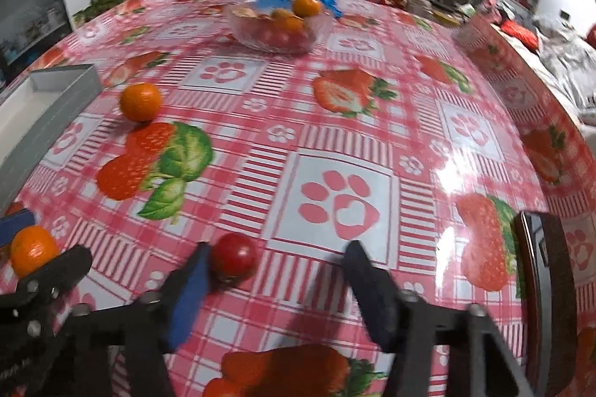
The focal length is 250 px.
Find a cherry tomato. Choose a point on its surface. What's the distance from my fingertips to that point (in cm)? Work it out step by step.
Where the fingertips would meet: pixel (279, 252), depth ≈ 12.9 cm
Cherry tomato: pixel (235, 256), depth ≈ 10.8 cm
Forward = object depth - fingertip depth = 10.8 - 12.9 = -2.1 cm
Right of the fingertips ≈ -2.0 cm
Down from the fingertips ≈ -0.4 cm
Straight-line distance = √(forward² + right² + down²) = √((-2.1)² + (-2.0)² + (-0.4)²) = 2.9 cm
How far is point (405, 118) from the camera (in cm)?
19.7
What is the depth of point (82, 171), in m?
0.159
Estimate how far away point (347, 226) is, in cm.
13.6
